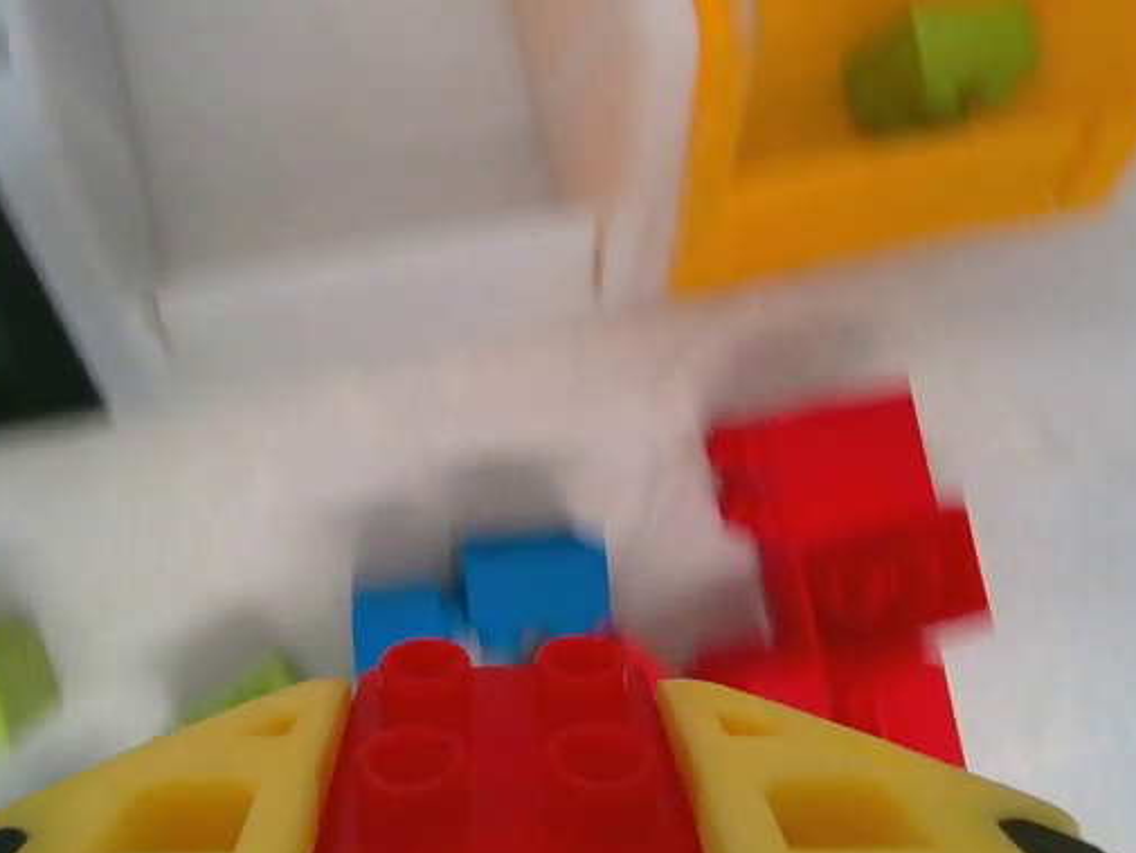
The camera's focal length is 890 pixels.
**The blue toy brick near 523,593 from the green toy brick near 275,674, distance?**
0.057 m

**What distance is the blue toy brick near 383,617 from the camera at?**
0.186 m

